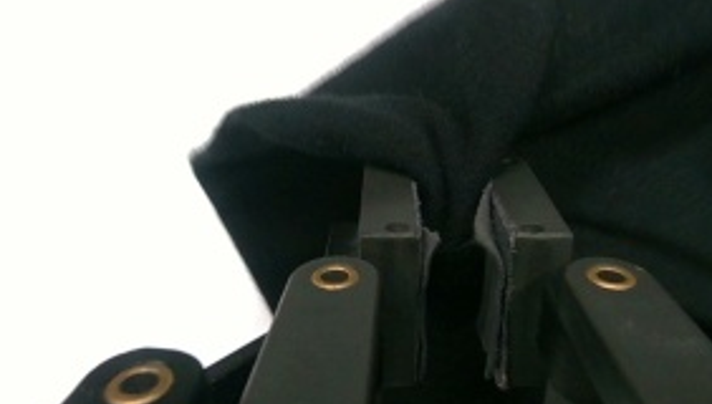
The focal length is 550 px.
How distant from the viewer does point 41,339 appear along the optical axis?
5.44 inches

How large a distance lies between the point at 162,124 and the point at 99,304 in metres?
0.055

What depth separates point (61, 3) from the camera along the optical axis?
0.202 metres

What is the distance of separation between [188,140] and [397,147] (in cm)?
7.6

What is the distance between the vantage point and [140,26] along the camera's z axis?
0.190m

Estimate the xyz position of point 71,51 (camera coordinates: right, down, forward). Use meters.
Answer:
(-0.092, -0.049, 0.188)

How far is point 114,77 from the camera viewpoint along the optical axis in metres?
0.180

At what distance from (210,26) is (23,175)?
0.072m

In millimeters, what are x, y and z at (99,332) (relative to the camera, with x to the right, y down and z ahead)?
(-61, 31, 137)

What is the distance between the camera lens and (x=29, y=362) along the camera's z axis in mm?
136

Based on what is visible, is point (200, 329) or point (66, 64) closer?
point (200, 329)

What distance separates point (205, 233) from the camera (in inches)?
5.61

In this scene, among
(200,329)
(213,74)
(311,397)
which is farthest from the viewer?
(213,74)

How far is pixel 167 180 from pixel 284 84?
0.044 metres

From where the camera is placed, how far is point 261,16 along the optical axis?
0.185m

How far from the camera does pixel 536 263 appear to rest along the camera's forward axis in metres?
0.085

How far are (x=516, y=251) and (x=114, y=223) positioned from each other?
0.112 m

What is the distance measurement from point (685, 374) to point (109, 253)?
0.442 feet

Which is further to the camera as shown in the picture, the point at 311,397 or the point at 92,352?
the point at 92,352

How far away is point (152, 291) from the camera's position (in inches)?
5.52

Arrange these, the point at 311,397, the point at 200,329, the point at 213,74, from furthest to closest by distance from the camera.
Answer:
the point at 213,74, the point at 200,329, the point at 311,397

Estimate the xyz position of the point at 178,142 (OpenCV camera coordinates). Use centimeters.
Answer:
(-5.0, -1.7, 16.3)
